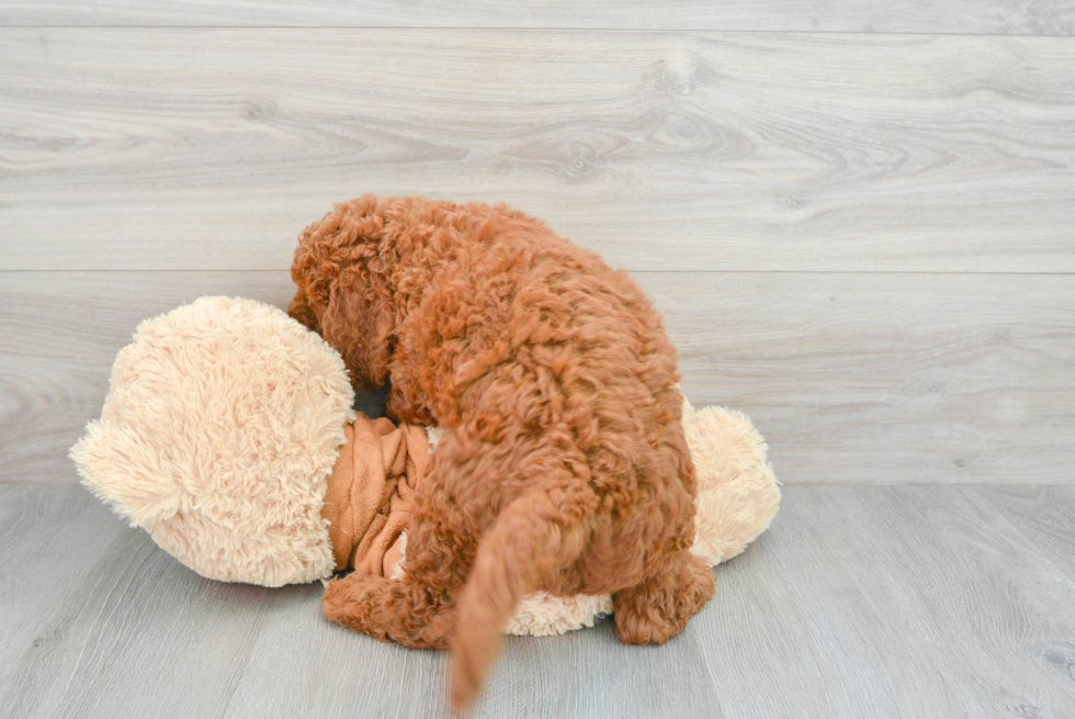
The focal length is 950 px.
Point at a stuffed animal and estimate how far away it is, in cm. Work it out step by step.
Position in the image: (318, 462)
Edge pixels: (88, 429), (768, 523)
Apparent size = √((768 - 88)² + (523 - 429)²) = 686 px
True size ≈ 45.1 cm
Distance from the camera = focal length · true size / apparent size = 950 · 45.1 / 686 = 62.5 cm
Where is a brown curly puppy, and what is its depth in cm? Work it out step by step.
Position in the image: (509, 423)
Edge pixels: (408, 199), (632, 642)
Apparent size = √((632 - 408)² + (642 - 199)²) = 496 px
True size ≈ 28.6 cm
Distance from the camera = focal length · true size / apparent size = 950 · 28.6 / 496 = 54.8 cm
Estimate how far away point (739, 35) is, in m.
0.691
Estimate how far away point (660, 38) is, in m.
0.688
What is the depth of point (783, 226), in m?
0.727
